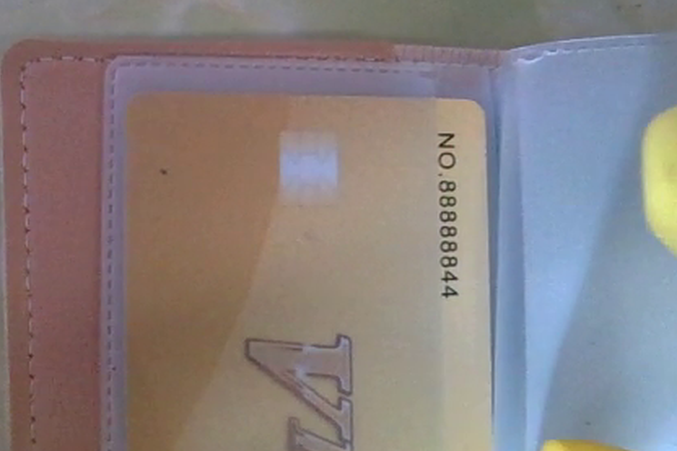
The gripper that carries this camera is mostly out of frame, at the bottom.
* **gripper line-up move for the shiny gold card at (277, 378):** 0.4 cm right and 0.6 cm up
